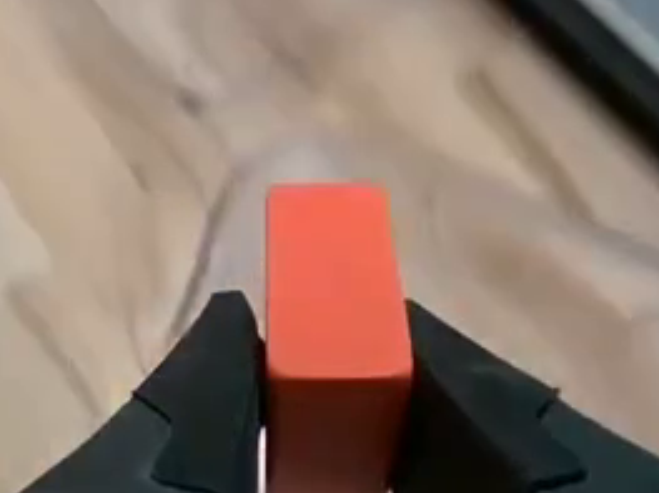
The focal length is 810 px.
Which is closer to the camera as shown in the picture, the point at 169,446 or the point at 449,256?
the point at 169,446

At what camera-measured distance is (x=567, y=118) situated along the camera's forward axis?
356 millimetres

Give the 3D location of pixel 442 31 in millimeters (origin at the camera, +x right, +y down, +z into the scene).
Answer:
(50, -96, 365)

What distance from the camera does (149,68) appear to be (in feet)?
1.086

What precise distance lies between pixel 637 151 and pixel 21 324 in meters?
0.259

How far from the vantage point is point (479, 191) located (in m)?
0.335

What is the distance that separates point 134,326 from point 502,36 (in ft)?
0.683

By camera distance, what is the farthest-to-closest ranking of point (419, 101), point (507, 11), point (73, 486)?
point (507, 11) → point (419, 101) → point (73, 486)

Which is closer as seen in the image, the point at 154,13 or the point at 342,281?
the point at 342,281

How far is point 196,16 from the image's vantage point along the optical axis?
0.345 metres

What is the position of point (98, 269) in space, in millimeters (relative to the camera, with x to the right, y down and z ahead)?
(-85, 8, 294)

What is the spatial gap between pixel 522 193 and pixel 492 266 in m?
0.036

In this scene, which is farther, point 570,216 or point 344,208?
point 570,216

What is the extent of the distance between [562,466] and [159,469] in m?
0.031

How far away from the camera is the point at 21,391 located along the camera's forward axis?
27.2cm

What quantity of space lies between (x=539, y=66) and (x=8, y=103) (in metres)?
0.229

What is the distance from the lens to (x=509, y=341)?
1.022ft

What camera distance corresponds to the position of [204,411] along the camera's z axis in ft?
0.238

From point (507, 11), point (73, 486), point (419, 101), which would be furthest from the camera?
point (507, 11)

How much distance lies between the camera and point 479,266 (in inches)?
12.66

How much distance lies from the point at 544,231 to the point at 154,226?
0.505 feet

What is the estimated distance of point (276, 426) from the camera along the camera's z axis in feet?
0.297

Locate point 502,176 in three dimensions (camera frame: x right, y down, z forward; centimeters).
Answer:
(6.9, -2.9, 33.9)
